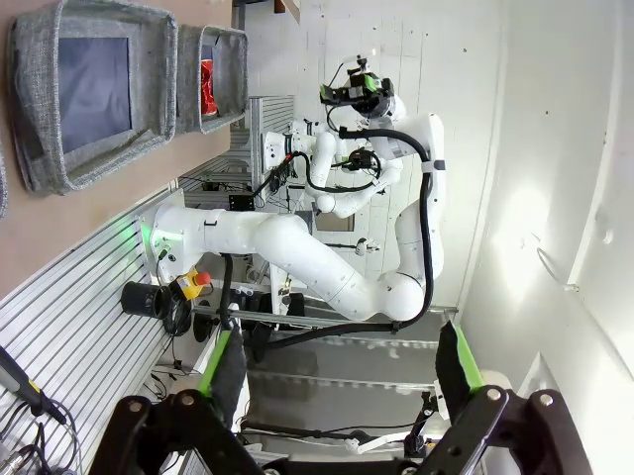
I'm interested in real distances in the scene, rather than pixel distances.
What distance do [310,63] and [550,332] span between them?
309.6 cm

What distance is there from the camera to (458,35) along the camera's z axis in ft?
9.29

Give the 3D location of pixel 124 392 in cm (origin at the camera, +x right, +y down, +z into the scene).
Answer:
(-49.2, 36.9, 75.1)

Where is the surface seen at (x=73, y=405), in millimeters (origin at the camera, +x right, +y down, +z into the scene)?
(-502, 325, 552)

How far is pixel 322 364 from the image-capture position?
331.5 centimetres

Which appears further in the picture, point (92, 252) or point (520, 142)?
point (520, 142)

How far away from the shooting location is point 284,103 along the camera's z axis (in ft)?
7.77

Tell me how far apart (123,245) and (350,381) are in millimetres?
2800

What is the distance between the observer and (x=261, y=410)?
283.0 cm

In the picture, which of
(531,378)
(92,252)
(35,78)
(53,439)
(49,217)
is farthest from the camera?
(531,378)

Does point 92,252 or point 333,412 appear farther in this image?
point 333,412

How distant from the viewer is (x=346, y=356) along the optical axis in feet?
11.25

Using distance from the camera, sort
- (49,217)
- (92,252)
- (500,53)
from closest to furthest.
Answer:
(49,217)
(92,252)
(500,53)

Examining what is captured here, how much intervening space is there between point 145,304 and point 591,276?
2041 millimetres

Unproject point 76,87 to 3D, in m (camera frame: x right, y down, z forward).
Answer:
(-0.328, -0.211, 0.369)

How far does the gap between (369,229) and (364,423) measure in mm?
1922

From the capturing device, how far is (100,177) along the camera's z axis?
1.214ft

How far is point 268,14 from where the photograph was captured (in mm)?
3062

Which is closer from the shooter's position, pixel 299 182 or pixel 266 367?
pixel 299 182

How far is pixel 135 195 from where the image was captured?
567 mm

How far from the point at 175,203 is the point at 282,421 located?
239.6cm

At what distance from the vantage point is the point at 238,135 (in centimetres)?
194.2

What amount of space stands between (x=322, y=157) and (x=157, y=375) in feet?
4.53
